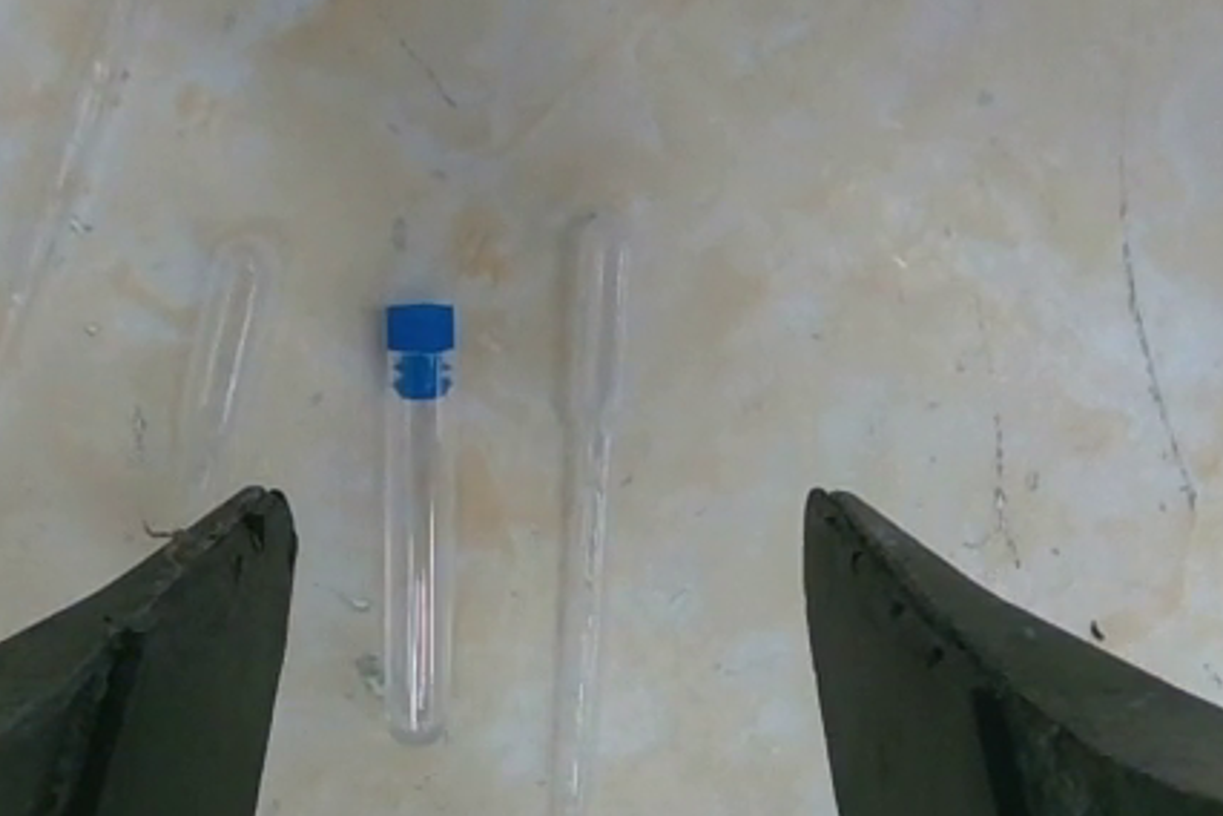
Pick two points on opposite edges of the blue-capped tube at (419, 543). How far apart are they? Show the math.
True size ≈ 8.7 cm
Endpoints: (419, 303), (419, 742)
Apparent size = 742 − 303 = 439 px
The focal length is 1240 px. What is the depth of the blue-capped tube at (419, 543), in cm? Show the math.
Depth = focal length × true size / apparent size = 1240 × 8.7 / 439 = 24.6 cm
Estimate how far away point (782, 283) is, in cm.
24.4
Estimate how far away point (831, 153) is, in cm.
24.3
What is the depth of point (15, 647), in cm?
9.6
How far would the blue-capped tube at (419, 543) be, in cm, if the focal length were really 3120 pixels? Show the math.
Depth = focal length × true size / apparent size = 3120 × 8.7 / 439 = 61.8 cm
